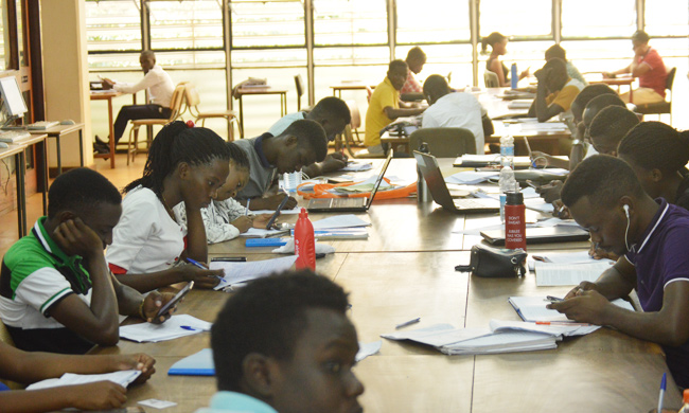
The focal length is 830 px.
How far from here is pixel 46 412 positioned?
1.56 meters

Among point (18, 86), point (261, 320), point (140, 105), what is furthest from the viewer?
point (140, 105)

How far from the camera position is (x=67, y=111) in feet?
28.0

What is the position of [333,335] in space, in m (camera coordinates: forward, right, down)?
(1.12, -0.01, 0.17)

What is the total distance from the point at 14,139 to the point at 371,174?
256 cm

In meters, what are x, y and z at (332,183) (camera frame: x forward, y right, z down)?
(4.43, -0.06, -0.12)

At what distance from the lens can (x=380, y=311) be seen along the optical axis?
7.20ft

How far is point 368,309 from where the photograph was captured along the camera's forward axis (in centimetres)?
221

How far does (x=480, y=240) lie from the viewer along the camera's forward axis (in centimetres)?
304

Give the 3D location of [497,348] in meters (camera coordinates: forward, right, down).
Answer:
(1.88, 0.35, 0.32)

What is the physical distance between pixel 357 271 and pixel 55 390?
48.3 inches

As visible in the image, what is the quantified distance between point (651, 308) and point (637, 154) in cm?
73

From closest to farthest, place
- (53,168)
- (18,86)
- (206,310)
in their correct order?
(206,310) < (18,86) < (53,168)

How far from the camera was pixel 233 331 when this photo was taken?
3.58 feet

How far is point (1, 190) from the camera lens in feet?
23.0

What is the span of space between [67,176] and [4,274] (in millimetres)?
294

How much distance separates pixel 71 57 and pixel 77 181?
6.88 metres

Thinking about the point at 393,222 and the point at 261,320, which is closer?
the point at 261,320

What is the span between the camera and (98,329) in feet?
6.46

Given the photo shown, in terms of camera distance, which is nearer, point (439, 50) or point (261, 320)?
point (261, 320)

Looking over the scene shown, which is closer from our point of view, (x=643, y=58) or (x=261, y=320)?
(x=261, y=320)

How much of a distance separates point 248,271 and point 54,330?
625 millimetres

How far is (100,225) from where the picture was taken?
2.15 meters
